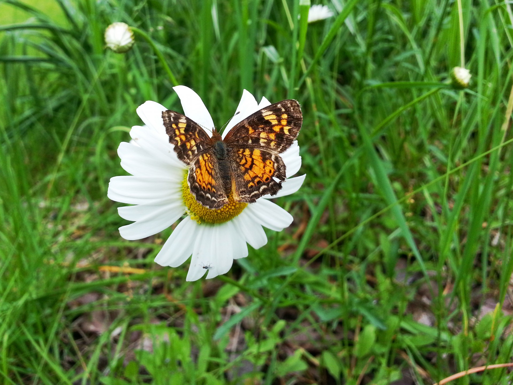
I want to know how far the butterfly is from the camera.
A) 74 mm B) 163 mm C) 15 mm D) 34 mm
B

